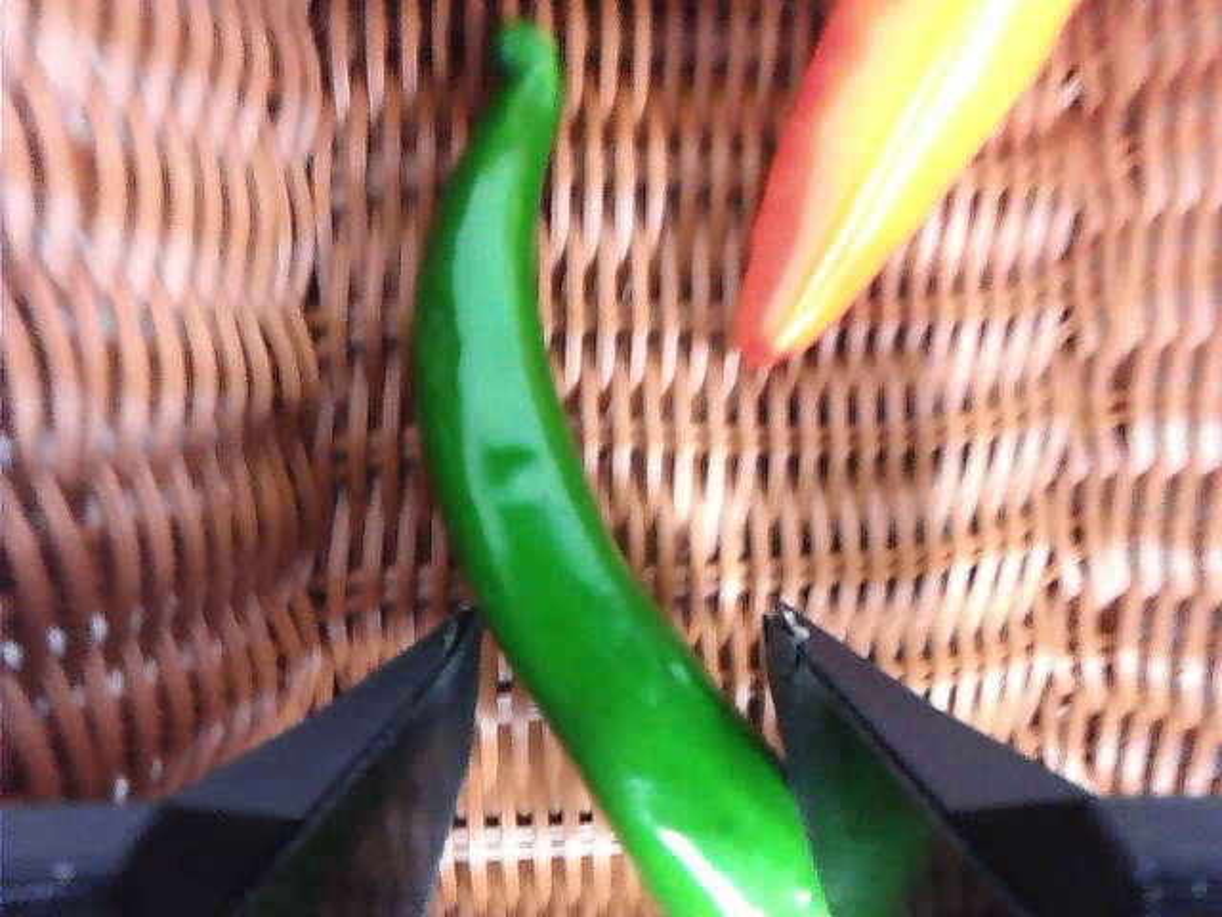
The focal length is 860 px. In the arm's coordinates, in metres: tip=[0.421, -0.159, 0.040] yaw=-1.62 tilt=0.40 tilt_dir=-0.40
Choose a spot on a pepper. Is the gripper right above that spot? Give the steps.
Pepper: pixel (556, 554)
Going straight down, the gripper lands at: (624, 634)
Error right in the picture ≈ -0.012 m
Error up in the picture ≈ 0.013 m
Picture right, in the arm's axes = (cos(yaw), sin(yaw)) = (cos(-1.62), sin(-1.62)) = (-0.049, -0.999)
Picture up, in the arm's axes = (-sin(yaw), cos(yaw)) = (0.999, -0.049)
Move = error right * picture right + error up * picture up = -0.012 * (-0.049, -0.999) + 0.013 * (0.999, -0.049) = (0.014, 0.011) m
Goal = tip + move = (0.421, -0.159) + (0.014, 0.011) = (0.435, -0.148) m
Distance to move = sqrt(0.014^2 + 0.011^2) = 0.018 m
Lined up (within 0.02 m)? 0.018 < 0.02, so yes
